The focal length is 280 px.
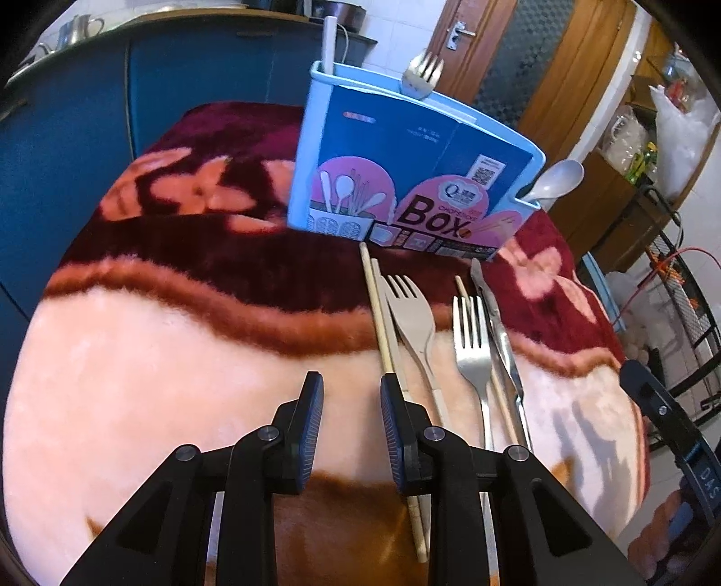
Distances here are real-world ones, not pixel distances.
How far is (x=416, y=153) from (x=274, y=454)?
151 millimetres

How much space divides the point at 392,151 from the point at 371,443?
14.8 centimetres

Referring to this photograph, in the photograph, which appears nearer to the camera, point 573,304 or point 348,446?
point 348,446

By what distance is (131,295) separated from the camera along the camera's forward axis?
12.4 cm

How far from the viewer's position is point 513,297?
0.207 meters

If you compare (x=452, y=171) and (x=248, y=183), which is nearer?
(x=452, y=171)

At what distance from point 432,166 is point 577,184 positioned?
147 millimetres

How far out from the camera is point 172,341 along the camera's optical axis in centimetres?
11.8

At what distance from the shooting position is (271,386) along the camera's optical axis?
0.121 metres

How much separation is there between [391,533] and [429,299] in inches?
5.46

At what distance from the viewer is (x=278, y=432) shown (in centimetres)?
8.0

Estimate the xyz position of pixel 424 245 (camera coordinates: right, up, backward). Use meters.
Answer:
(0.053, 0.048, -0.202)

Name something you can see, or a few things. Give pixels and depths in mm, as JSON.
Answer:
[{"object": "metal fork", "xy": [473, 352], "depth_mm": 158}, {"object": "beige fork", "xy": [412, 316], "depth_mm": 158}, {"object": "knife", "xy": [500, 334], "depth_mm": 171}, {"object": "light blue utensil box", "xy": [406, 180], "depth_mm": 148}]

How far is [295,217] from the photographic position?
0.613ft

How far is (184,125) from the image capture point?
256 millimetres

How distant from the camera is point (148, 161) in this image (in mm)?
199

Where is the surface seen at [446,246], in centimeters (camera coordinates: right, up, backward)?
(7.1, 4.8, -20.4)

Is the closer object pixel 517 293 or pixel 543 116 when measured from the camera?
pixel 517 293
